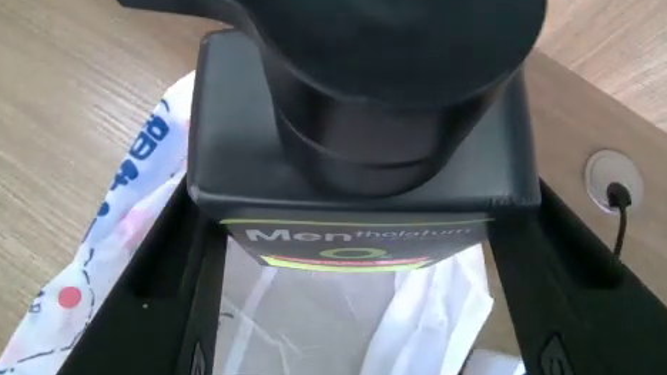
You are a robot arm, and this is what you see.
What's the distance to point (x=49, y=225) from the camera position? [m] 0.32 metres
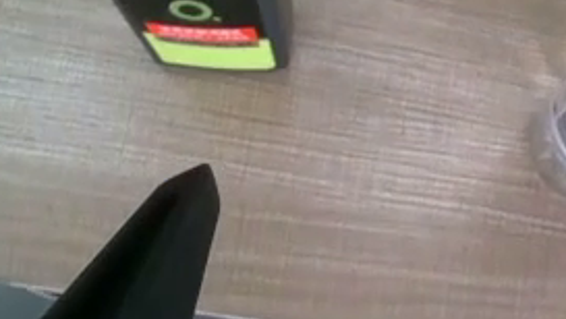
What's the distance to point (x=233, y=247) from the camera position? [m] 0.32 metres
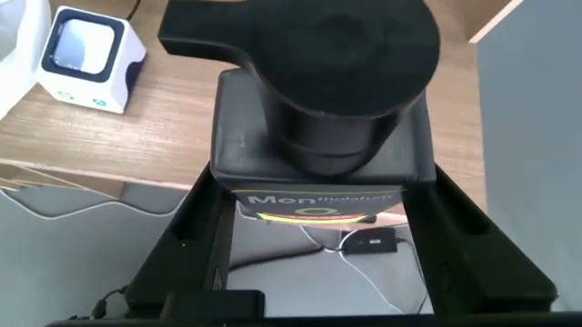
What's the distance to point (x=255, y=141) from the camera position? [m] 0.09 metres
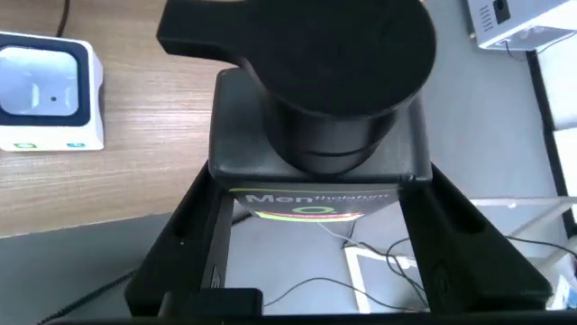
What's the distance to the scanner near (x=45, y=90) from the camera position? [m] 0.31 metres
